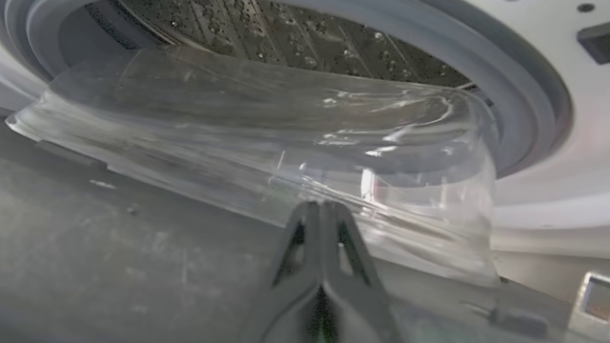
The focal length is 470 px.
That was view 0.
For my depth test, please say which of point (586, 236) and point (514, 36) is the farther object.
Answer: Point (586, 236).
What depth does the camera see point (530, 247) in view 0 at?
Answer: 50.3 centimetres.
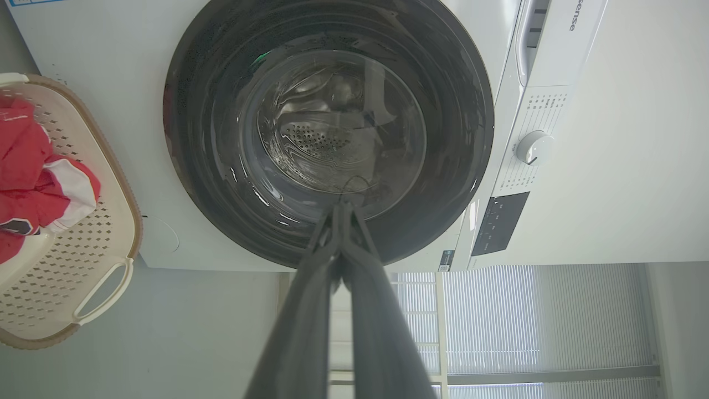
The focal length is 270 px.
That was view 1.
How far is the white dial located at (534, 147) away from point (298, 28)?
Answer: 40.1 centimetres.
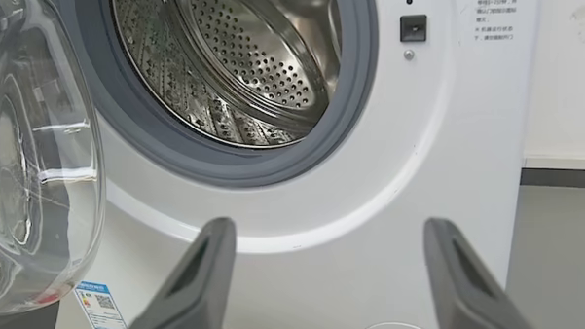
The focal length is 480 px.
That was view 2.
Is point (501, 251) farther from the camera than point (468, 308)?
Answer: Yep.
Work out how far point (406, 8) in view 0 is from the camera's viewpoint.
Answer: 16.9 centimetres.
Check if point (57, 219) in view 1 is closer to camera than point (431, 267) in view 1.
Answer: Yep.
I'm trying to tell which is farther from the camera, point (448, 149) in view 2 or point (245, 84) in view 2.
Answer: Point (245, 84) in view 2.
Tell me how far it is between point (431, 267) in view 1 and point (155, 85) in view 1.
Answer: 59.6 centimetres.
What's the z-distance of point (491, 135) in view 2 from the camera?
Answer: 41.4 centimetres.
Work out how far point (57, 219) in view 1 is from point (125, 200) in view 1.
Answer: 8.8 centimetres.
